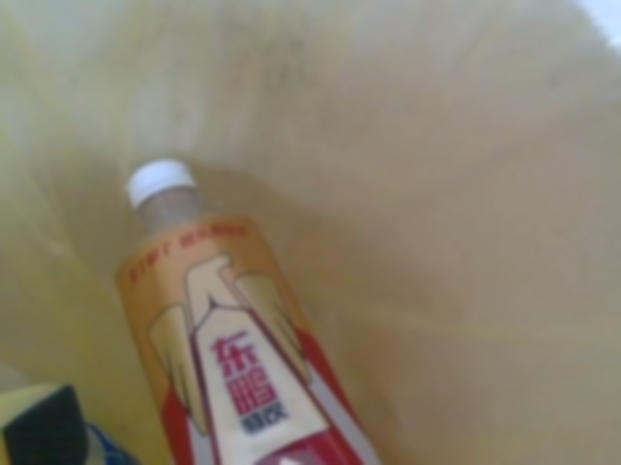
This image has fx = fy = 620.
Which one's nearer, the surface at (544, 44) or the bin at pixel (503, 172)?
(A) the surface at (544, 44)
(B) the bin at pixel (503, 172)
A
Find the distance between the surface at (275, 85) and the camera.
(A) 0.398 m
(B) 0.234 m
B
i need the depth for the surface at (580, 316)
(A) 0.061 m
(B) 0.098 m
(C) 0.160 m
C
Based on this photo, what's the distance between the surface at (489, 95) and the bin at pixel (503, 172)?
0.024 m
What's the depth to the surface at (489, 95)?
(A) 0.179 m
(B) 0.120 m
A
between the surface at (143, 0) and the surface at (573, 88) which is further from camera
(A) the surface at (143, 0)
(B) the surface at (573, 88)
A
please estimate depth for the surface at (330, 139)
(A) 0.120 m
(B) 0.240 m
B
